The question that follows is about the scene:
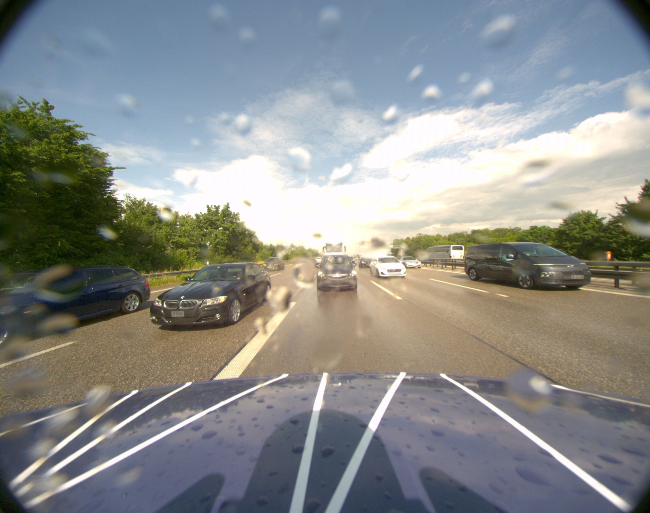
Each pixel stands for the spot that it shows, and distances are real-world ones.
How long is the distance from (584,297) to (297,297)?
10.0 meters

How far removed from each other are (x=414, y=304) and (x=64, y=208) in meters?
16.9

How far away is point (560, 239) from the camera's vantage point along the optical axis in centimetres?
3733

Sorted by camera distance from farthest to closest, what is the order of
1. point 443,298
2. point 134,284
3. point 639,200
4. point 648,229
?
point 639,200, point 648,229, point 443,298, point 134,284

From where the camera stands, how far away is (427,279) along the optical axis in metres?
14.2

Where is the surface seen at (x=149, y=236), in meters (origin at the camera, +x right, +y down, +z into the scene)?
(-13.93, -1.74, 17.96)

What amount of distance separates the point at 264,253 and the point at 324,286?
4086 cm

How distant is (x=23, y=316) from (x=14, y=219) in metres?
11.0

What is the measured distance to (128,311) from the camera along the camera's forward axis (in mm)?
6618

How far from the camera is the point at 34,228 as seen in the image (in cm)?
1099

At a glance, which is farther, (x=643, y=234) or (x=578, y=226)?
(x=578, y=226)

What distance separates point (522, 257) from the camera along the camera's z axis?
35.7 feet

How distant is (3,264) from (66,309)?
9.81 metres

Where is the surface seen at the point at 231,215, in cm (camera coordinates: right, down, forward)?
(-1395, -639, 3346)

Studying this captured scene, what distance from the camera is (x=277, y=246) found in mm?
68505

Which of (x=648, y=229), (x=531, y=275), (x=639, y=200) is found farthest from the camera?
(x=639, y=200)

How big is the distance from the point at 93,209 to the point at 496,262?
2135 centimetres

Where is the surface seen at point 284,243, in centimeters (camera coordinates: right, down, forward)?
(-1239, -457, 6714)

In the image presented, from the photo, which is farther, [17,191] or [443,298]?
[17,191]

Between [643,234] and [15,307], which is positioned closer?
[15,307]

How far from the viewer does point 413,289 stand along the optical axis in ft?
35.2

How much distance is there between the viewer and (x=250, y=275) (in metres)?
8.08

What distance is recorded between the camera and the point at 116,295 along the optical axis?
247 inches
